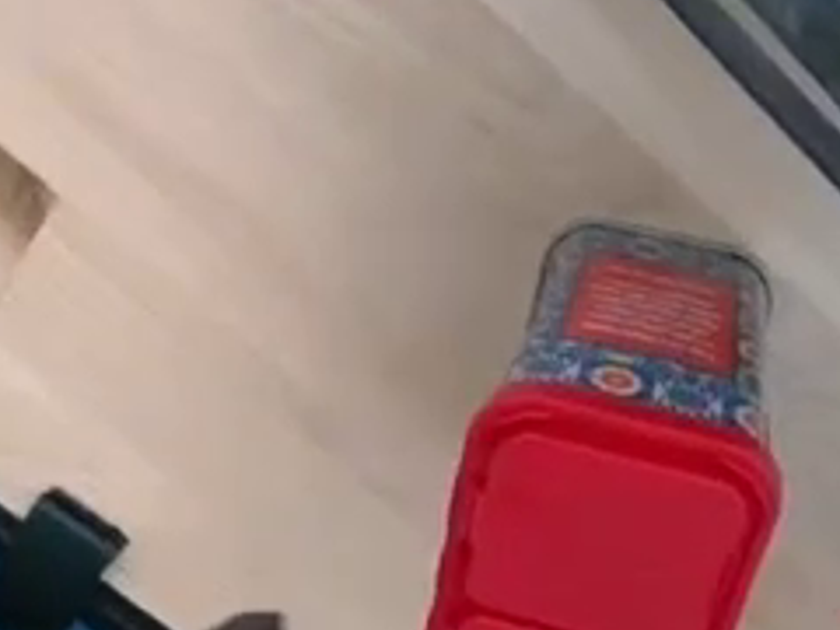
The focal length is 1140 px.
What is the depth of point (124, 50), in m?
0.232
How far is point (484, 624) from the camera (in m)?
0.184
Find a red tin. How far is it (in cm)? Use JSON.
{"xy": [596, 537], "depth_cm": 17.1}
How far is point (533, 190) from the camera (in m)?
0.229
